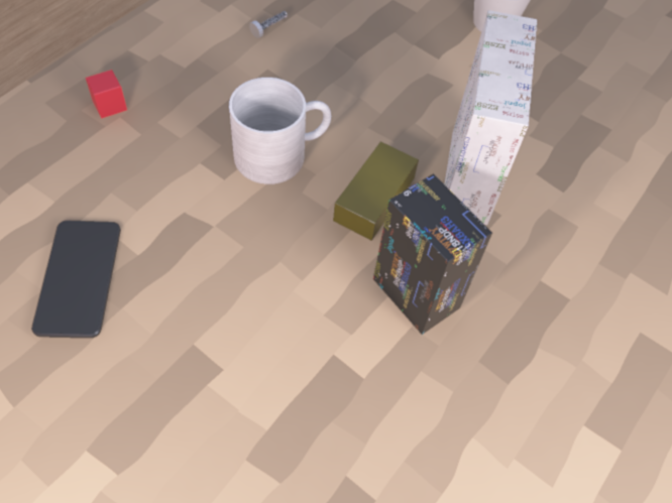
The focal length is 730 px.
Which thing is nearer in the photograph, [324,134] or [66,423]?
[66,423]

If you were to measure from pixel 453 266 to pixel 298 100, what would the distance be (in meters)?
0.318

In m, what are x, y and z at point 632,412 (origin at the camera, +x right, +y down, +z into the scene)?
(0.326, 0.177, 0.793)

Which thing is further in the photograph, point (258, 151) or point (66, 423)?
point (258, 151)

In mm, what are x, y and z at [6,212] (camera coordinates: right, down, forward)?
(-394, -47, 885)

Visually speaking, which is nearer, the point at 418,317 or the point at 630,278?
the point at 418,317

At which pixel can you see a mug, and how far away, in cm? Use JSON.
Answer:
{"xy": [271, 114], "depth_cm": 95.0}

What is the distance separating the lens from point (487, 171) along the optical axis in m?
0.798

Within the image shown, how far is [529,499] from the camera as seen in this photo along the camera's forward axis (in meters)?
0.736

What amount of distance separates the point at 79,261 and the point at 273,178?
0.252m

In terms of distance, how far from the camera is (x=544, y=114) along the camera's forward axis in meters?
1.027

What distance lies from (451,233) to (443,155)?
287 millimetres

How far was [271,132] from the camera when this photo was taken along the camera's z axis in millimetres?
851

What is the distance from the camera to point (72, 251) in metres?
0.852

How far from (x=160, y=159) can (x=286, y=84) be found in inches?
7.51

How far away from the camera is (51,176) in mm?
917

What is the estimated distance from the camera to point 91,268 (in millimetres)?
841

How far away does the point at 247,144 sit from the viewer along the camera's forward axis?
0.876 metres

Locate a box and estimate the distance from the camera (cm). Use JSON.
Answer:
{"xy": [429, 252], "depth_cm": 71.5}
